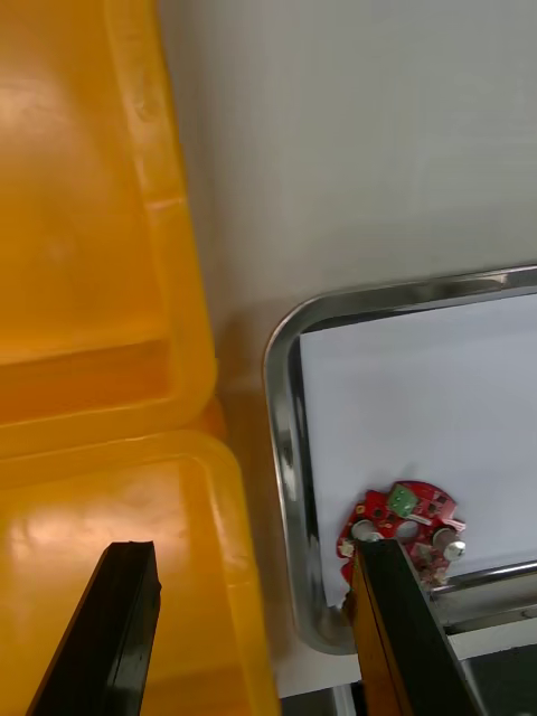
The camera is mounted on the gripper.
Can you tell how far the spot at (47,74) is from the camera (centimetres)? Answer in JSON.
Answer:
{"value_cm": 19.5}
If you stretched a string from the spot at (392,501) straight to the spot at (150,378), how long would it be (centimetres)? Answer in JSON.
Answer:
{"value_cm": 18.3}
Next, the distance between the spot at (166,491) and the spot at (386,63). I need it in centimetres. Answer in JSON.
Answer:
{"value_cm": 26.4}
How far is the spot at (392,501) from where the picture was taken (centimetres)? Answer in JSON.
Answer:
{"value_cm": 28.6}
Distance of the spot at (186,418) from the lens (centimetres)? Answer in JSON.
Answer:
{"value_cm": 18.5}
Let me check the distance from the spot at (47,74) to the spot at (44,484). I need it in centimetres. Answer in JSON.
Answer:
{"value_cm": 21.8}
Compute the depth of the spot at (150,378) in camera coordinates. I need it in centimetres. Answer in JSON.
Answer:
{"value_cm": 20.1}
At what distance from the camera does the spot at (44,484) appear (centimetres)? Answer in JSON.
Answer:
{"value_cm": 26.1}
